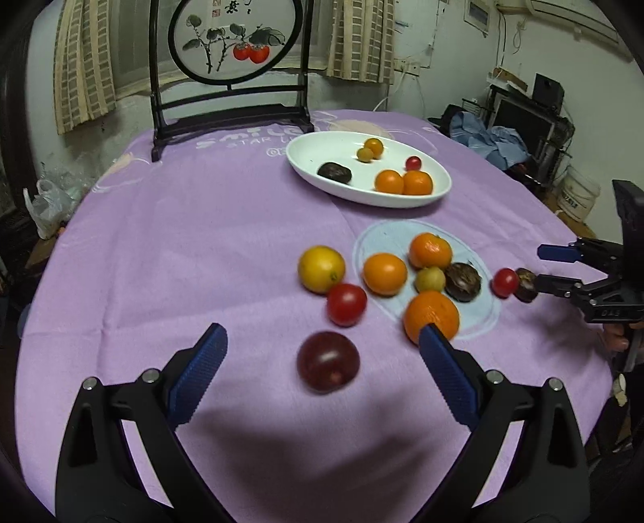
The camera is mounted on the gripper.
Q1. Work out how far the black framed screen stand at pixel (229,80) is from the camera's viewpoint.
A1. Somewhere near 402 millimeters.

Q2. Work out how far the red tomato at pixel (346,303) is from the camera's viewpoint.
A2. Somewhere near 168 millimeters.

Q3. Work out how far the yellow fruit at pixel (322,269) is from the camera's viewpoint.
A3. Somewhere near 180 millimeters.

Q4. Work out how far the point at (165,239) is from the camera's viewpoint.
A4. Somewhere near 222 millimeters.

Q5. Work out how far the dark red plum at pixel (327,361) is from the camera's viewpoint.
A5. Somewhere near 126 millimeters.

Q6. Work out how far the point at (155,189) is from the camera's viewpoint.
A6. Somewhere near 292 millimeters.

